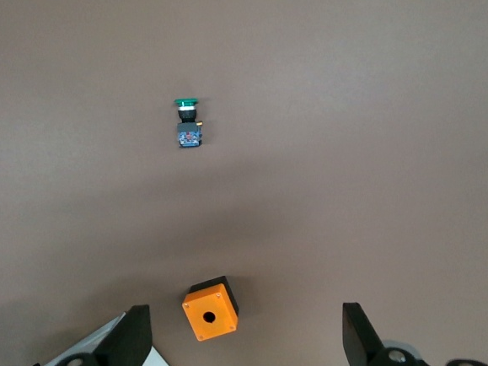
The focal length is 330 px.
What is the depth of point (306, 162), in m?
0.57
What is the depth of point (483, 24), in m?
0.52
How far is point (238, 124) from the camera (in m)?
0.56
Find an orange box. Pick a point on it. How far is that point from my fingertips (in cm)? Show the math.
Where the fingertips would meet: at (246, 308), depth ~ 16.4 cm
Orange box: at (211, 308), depth ~ 56.5 cm
Forward = object depth - fingertip depth = 56.5 - 16.4 = 40.1 cm
Right of the fingertips ~ -8.9 cm
Down from the fingertips ~ 14.7 cm
Total distance = sqrt(forward**2 + right**2 + down**2) = sqrt(40.1**2 + (-8.9)**2 + 14.7**2) = 43.6 cm
